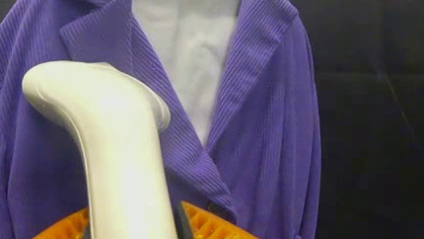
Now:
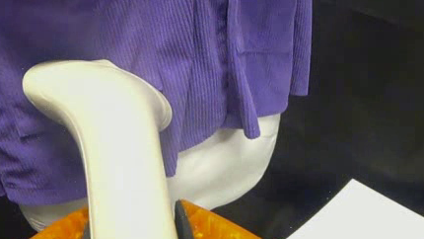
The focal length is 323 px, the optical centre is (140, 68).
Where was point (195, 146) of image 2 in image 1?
out of view
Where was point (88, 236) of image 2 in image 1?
on the gripper
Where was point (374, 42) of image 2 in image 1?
[378, 238]
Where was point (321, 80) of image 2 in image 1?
out of view
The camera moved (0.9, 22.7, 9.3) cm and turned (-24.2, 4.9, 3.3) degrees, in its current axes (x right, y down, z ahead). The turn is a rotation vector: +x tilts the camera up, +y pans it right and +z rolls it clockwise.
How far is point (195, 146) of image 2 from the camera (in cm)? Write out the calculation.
In image 1: out of view, so can't triangulate
Estimated depth ~ 30.5 cm
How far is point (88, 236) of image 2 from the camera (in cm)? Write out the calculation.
In image 1: it moves with the camera, so can't triangulate
Estimated depth ~ 10.8 cm
